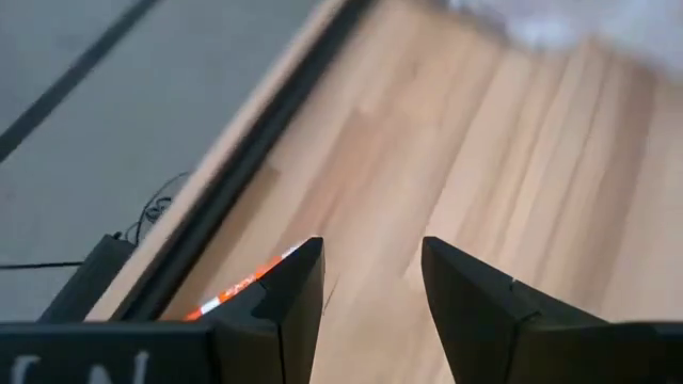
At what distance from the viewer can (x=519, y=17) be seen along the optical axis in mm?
310

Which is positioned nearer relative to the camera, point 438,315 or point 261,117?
point 438,315

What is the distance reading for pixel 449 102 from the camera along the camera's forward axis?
0.971 ft

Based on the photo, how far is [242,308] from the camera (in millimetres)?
64

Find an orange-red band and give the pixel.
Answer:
[237,290]

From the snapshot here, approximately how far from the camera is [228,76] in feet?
4.168

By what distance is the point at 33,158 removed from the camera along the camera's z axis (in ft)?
3.676

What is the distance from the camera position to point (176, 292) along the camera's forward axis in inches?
9.08

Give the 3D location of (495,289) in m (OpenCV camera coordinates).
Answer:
(0.030, 0.019, 0.069)

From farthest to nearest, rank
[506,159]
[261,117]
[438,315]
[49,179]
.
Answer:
[49,179] → [506,159] → [261,117] → [438,315]

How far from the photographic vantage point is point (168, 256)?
0.229m

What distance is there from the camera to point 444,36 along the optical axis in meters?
0.319

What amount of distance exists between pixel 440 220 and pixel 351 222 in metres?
0.067

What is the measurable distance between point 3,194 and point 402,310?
4.574 feet

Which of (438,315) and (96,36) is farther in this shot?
(96,36)

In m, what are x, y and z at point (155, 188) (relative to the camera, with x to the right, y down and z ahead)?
(-0.614, -0.022, 1.117)

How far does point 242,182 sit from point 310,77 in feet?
0.334

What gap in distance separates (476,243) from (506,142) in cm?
9.3
